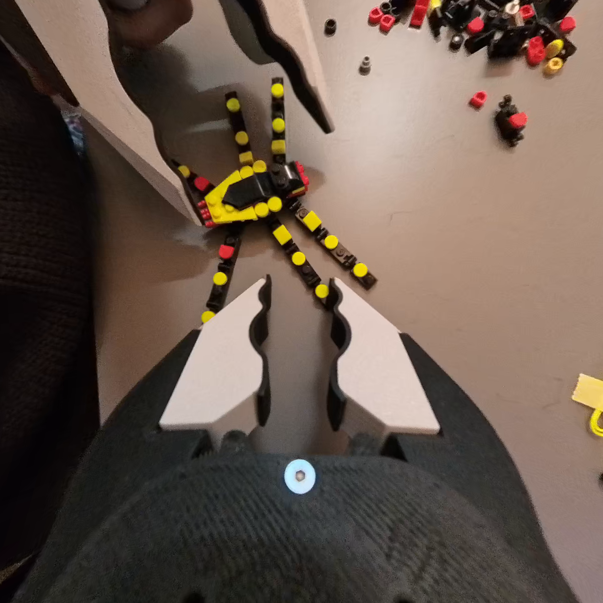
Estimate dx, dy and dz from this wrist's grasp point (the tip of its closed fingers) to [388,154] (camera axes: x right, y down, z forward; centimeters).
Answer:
(5.6, -8.0, 0.9)

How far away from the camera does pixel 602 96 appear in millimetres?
155

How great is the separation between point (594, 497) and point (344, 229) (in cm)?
20.1

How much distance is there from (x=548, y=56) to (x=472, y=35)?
4.8 centimetres

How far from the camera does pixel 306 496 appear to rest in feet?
0.156

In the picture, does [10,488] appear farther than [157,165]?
Yes

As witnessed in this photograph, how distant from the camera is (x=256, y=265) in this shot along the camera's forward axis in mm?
161

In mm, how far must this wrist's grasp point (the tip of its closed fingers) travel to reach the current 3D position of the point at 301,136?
95

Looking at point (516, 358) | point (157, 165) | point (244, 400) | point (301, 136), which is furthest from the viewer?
point (301, 136)

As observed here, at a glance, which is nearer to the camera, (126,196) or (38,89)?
(38,89)

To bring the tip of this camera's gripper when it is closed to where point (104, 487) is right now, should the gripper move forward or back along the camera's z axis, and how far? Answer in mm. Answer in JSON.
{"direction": "back", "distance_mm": 101}

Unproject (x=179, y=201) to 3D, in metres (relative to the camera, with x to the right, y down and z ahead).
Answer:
(-0.063, -0.051, 0.130)

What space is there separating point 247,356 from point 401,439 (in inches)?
1.94

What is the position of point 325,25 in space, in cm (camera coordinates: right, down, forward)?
(1.6, -18.3, 16.7)

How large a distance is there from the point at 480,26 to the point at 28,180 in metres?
0.277

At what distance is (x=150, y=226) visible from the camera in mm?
168

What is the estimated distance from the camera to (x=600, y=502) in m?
0.136

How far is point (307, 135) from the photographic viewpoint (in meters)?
0.166

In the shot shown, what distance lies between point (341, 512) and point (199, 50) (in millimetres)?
262

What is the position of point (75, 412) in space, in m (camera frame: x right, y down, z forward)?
(-0.147, 0.072, 0.165)

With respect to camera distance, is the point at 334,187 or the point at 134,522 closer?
the point at 134,522

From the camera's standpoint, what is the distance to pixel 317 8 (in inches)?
6.82

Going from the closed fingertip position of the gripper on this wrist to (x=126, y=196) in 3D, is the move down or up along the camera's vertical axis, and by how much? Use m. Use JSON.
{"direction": "up", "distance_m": 0.057}

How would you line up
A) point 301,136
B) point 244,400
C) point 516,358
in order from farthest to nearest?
point 301,136, point 516,358, point 244,400

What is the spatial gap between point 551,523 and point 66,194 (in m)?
0.323

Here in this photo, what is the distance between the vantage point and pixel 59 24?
0.089 m

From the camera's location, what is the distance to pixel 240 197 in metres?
0.143
